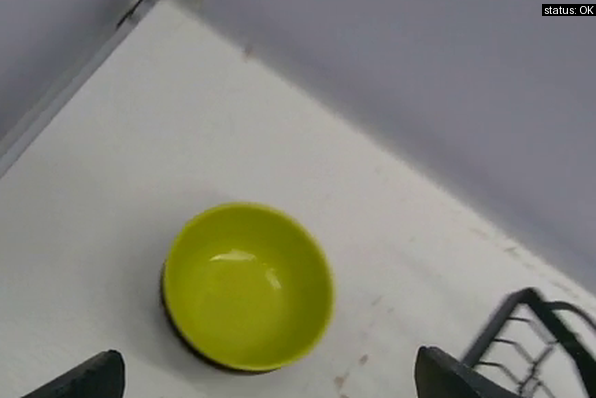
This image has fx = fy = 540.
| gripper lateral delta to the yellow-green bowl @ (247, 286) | 3.0 centimetres to the left |
